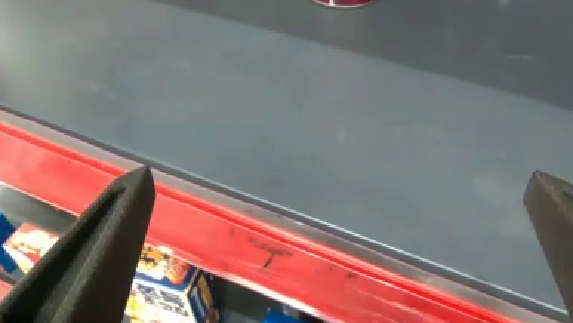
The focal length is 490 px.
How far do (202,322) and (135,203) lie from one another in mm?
457

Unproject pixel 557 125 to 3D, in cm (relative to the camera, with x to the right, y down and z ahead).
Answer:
(16.5, -2.2, 28.9)

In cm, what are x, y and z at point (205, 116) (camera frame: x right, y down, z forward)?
(-4.9, -2.7, 30.4)

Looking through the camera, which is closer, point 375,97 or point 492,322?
point 492,322

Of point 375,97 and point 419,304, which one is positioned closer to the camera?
point 419,304

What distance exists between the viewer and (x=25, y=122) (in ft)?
0.989

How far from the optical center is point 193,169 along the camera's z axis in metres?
0.275

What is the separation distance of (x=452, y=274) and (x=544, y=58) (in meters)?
0.196

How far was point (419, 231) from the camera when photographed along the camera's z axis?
0.240 m

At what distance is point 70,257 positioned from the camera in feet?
0.304

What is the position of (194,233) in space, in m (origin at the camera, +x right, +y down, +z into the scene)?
(-0.052, 0.041, 0.276)

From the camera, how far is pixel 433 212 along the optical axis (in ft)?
0.817

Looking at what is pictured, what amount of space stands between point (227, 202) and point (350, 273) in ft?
0.248

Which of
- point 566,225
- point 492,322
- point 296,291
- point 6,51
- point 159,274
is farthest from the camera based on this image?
point 159,274

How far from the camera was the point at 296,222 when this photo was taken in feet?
0.819

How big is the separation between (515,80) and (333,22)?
0.136 meters

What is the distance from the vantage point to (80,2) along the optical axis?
1.272ft

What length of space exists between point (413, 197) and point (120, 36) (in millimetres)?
238

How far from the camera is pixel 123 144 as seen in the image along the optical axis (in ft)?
0.944

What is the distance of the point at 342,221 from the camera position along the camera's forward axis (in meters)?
0.247

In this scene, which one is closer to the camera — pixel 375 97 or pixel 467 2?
pixel 375 97

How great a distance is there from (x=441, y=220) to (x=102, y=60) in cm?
24.6

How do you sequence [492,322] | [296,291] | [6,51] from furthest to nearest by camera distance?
[6,51]
[296,291]
[492,322]
